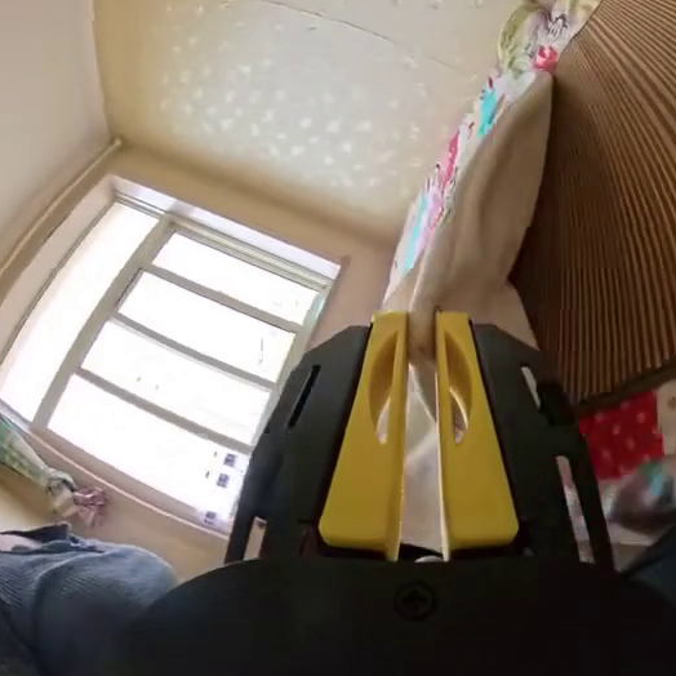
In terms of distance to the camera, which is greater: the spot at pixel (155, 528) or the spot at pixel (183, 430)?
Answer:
The spot at pixel (183, 430).
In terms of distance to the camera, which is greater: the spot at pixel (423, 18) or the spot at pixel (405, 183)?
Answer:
The spot at pixel (405, 183).
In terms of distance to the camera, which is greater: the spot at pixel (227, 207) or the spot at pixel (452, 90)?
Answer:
The spot at pixel (227, 207).
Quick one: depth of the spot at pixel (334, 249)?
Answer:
2.59m.
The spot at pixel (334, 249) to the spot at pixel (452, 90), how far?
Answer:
1.38m.
